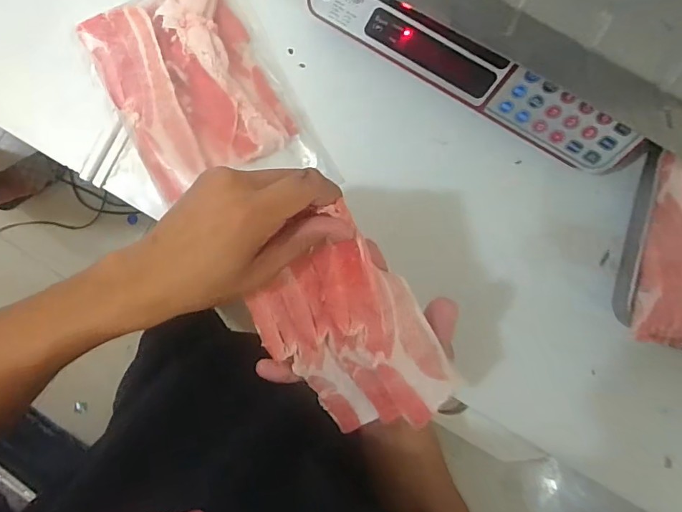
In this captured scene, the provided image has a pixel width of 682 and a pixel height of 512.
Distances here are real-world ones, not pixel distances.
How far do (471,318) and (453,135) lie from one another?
19.5 cm

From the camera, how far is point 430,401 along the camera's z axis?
1.314 feet

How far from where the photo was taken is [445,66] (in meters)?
0.476

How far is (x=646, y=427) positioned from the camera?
546 millimetres

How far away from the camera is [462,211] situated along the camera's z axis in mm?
531

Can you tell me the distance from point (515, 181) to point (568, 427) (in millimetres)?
261

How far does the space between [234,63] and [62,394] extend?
1.382 metres

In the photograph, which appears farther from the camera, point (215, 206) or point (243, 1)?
point (243, 1)

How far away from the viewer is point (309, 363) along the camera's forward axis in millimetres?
366

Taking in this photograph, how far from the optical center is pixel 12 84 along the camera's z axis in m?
0.470

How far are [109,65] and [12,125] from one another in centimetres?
14.8

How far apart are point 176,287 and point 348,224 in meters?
0.113

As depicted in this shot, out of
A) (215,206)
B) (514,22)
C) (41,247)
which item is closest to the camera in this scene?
(215,206)

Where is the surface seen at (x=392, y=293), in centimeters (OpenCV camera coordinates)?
(3.1, 2.3, 33.3)

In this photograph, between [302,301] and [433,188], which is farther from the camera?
[433,188]

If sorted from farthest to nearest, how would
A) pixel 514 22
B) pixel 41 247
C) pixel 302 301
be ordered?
pixel 41 247 > pixel 514 22 > pixel 302 301

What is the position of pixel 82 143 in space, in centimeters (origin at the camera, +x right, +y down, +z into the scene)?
(-29.6, -12.8, 48.1)

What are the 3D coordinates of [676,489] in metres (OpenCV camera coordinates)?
(0.324, 0.224, 0.564)

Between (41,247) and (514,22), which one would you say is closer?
(514,22)

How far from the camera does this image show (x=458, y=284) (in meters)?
0.545

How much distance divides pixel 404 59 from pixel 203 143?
229mm

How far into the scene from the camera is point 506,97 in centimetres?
47.7

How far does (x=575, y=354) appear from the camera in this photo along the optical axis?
53.2 cm
